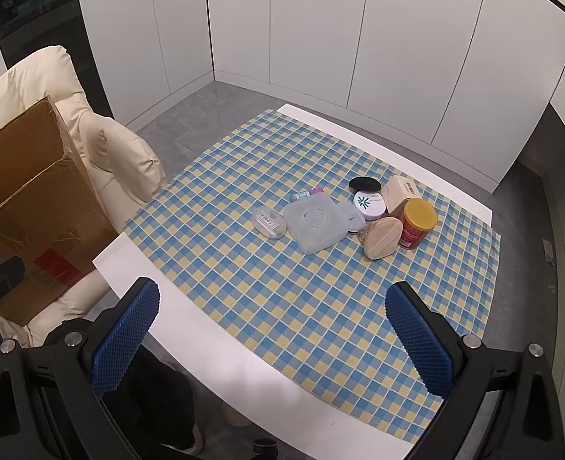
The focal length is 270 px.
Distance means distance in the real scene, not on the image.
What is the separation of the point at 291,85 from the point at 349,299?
129.8 cm

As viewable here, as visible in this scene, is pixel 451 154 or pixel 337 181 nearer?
pixel 337 181

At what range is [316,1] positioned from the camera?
0.879 m

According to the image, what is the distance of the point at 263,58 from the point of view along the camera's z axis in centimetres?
126.2

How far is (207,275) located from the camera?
0.366 meters

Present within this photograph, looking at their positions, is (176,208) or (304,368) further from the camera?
(176,208)

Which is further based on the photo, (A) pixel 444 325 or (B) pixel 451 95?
(B) pixel 451 95

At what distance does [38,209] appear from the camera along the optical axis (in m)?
0.247

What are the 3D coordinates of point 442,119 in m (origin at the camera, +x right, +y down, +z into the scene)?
(0.747, -0.486, 1.013)

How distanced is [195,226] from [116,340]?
0.350m

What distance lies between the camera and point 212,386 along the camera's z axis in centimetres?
28.5

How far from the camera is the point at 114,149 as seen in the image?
429mm

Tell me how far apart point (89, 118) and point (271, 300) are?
559 millimetres

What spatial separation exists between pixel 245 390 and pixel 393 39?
124.8 centimetres

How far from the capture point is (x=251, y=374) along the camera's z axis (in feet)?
0.978

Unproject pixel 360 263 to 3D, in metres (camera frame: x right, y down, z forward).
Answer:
(0.115, 0.050, 0.388)

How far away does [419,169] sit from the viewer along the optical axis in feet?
1.656

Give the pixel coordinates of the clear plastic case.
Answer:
[315, 223]
